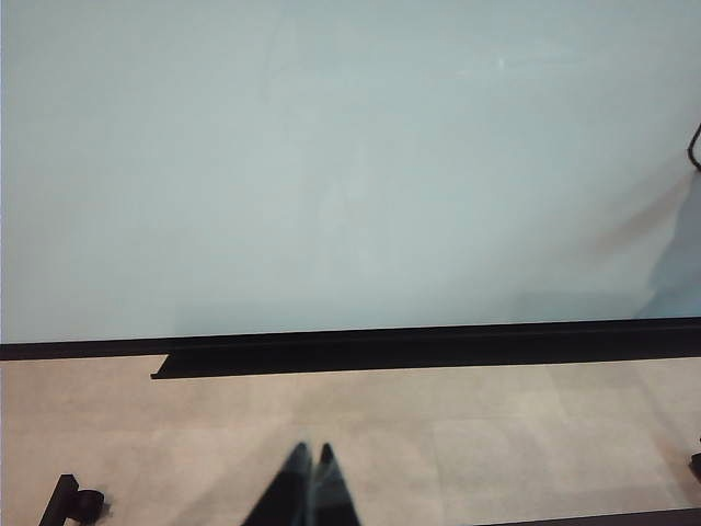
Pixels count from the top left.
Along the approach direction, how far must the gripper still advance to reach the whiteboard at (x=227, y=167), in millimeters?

Around 349 millimeters to go.

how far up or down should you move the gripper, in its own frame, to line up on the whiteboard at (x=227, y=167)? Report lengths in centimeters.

The gripper should go 5.5 centimeters down.

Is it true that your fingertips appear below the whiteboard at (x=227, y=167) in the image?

Yes.

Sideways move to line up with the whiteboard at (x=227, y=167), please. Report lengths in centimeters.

Estimate: 10.8 centimeters left.

